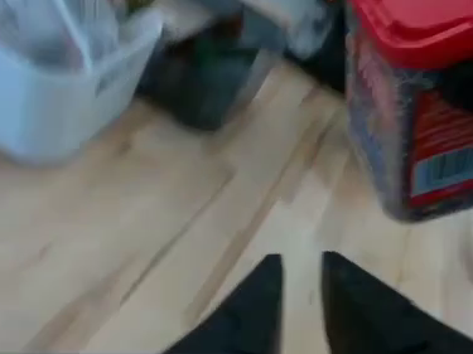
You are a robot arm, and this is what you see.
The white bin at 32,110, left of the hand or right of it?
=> left
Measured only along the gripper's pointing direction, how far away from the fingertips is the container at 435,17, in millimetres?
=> about 12 millimetres
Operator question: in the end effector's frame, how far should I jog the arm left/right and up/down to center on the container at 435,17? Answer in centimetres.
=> 3.2 centimetres right, then 6.3 centimetres up
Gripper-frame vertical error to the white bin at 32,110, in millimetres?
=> 22 millimetres up
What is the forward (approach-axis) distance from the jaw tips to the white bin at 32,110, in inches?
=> about 5.9 inches
